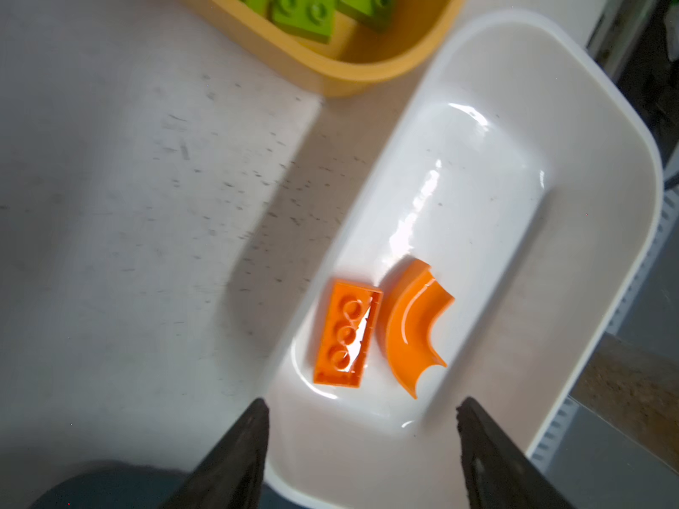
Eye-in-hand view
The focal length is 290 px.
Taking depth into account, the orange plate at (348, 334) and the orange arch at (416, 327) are 0.047 metres apart.
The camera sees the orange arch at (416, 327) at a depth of 0.195 metres.
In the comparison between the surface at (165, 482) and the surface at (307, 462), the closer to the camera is the surface at (307, 462).
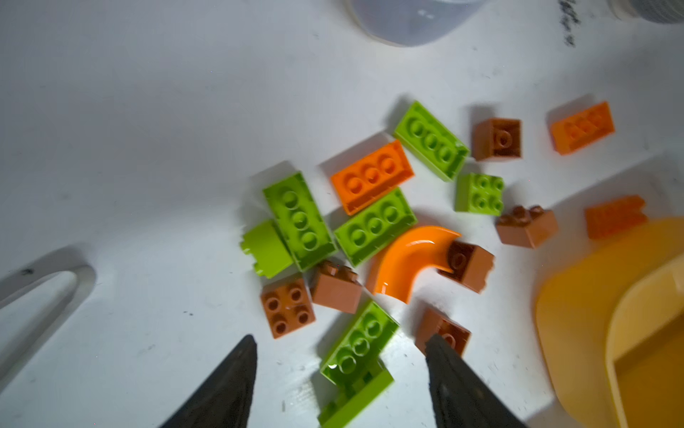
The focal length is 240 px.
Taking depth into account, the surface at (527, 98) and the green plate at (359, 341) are 0.265 metres apart.
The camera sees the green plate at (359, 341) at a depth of 0.193 metres.
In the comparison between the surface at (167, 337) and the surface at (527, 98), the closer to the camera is the surface at (167, 337).
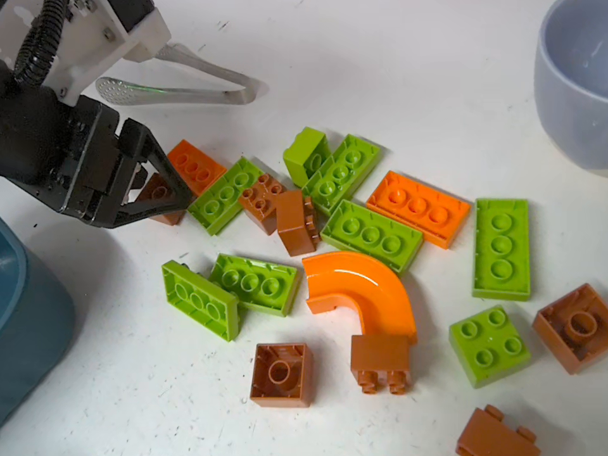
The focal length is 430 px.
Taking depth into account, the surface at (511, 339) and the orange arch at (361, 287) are 0.092 metres apart.
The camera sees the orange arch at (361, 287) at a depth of 0.273 metres.
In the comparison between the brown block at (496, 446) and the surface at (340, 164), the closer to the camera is the brown block at (496, 446).
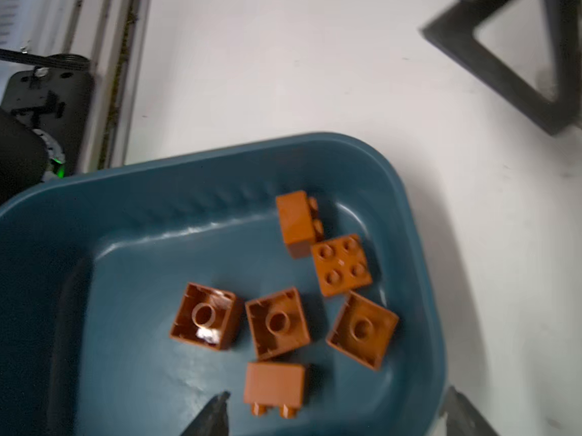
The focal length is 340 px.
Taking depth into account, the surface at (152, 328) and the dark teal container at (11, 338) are 0.072 metres apart.
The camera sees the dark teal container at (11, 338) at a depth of 0.224 metres.
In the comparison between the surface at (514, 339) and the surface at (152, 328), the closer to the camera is the surface at (514, 339).
